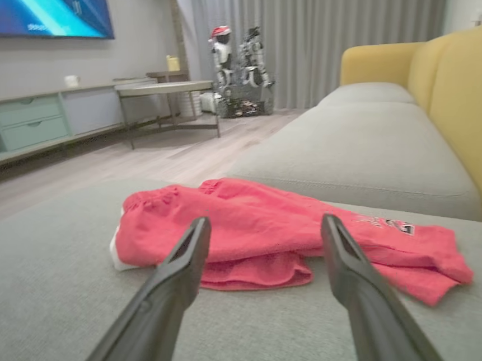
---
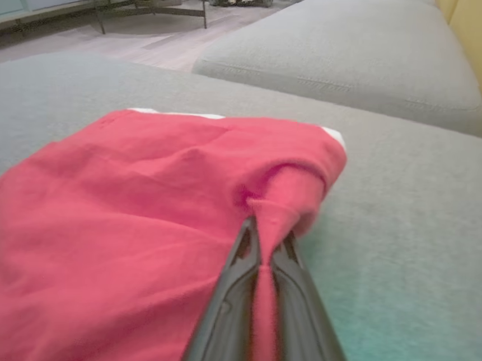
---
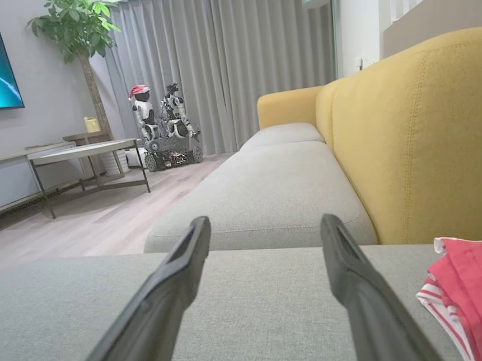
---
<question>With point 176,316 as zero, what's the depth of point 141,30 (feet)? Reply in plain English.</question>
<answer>11.9 feet more distance.</answer>
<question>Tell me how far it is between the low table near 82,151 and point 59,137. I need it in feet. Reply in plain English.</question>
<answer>Around 4.0 feet, point to point.</answer>
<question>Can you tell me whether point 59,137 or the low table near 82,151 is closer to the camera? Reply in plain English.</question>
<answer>The nearer one is the low table near 82,151.</answer>
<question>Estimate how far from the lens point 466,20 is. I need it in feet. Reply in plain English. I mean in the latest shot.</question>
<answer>Somewhere near 2.5 feet.</answer>
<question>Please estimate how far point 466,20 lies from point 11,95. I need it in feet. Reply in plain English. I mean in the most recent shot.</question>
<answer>I'd say 10.4 feet.</answer>
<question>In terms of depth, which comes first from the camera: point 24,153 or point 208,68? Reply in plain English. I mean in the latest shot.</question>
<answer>It looks like point 24,153 is nearer.</answer>
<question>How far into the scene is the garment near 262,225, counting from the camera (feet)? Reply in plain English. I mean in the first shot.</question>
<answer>Around 0.8 feet.</answer>
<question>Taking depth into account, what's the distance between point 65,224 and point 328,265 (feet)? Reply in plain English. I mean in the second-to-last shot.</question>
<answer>Looks like 0.4 feet.</answer>
